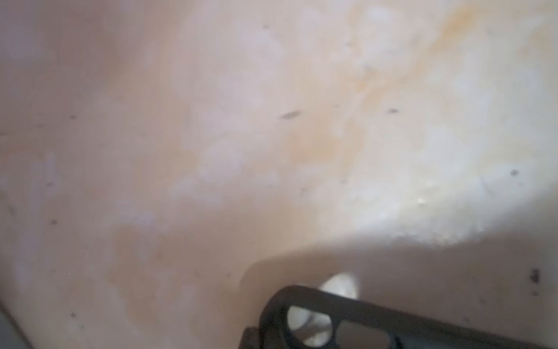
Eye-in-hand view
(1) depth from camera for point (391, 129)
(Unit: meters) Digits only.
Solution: 0.091
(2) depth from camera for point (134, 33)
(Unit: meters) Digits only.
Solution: 0.086
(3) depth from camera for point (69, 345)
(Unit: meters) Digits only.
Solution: 0.093
